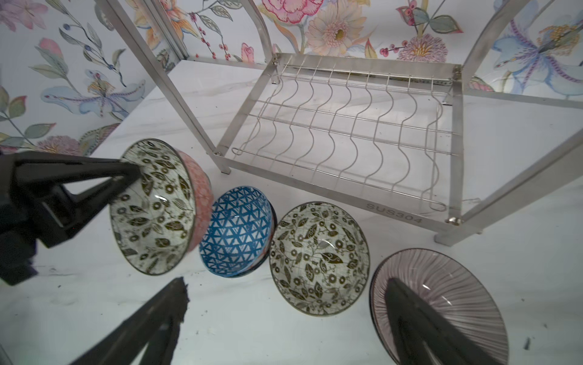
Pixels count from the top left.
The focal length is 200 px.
The distance between the lens and the surface at (165, 145) is 19 cm.
The distance between the lens and the surface at (474, 257) is 27 cm.
The distance between the lens and the surface at (114, 161) is 20 cm.
The distance between the lens and the surface at (271, 101) is 50 cm.
The distance between the lens and the surface at (307, 12) is 46 cm.
The distance between the lens and the surface at (222, 344) is 28 cm.
The depth of the surface at (412, 308) is 8 cm.
